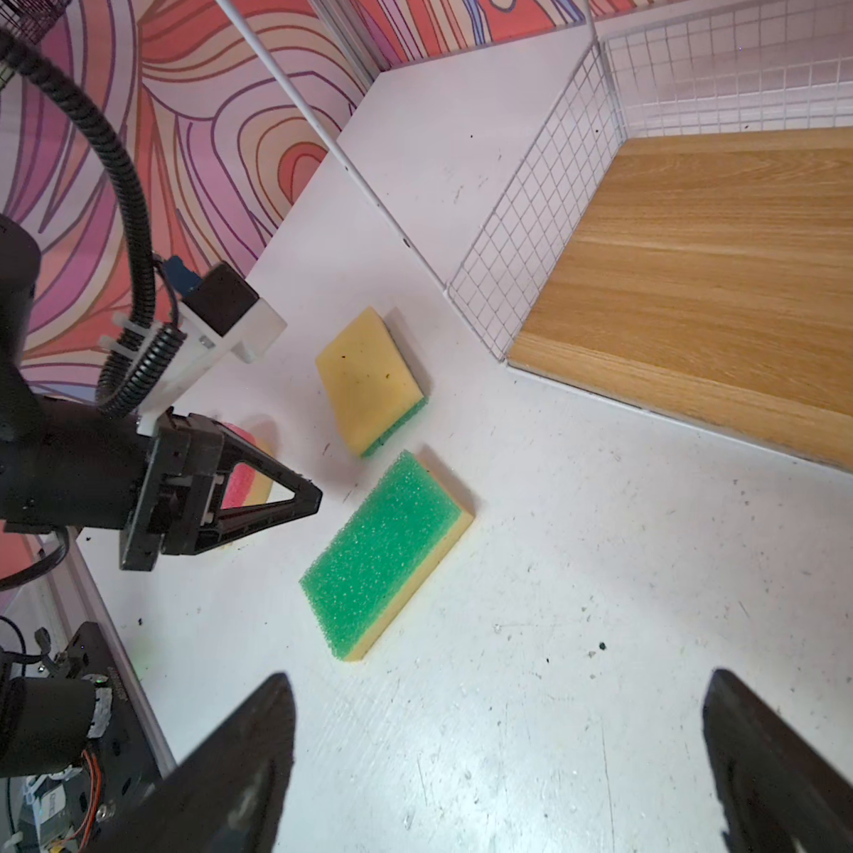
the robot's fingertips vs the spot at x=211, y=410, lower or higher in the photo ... Lower.
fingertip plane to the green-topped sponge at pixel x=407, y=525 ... 0.190 m.
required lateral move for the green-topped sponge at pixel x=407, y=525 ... Left.
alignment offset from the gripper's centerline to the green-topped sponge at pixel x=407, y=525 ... 0.060 m to the left, 0.107 m down.
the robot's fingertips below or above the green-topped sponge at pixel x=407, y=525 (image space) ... Below.
